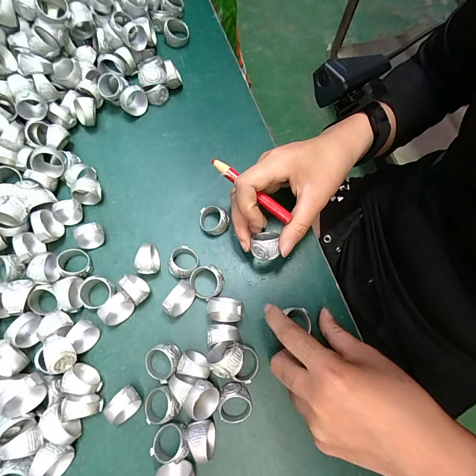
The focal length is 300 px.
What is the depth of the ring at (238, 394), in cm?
22.3
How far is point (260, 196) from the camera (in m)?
0.23
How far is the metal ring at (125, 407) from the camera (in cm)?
22.0
